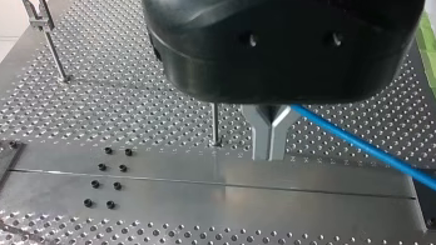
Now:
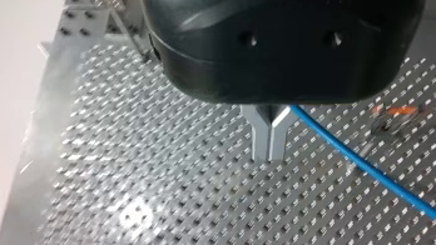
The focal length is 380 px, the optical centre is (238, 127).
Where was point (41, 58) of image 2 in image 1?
out of view
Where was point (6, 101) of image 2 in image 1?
out of view
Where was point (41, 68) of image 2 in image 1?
out of view
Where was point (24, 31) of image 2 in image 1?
out of view
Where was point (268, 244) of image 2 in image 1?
out of view
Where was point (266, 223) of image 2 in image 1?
out of view
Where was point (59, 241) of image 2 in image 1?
out of view
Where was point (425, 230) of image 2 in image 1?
out of view
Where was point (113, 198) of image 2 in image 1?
out of view
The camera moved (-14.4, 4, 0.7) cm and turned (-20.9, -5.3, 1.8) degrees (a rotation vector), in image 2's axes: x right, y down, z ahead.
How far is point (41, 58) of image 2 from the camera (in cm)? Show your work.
In image 1: out of view, so can't triangulate
Estimated depth ≈ 55.4 cm
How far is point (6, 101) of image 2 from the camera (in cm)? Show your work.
In image 1: out of view, so can't triangulate
Estimated depth ≈ 52.0 cm
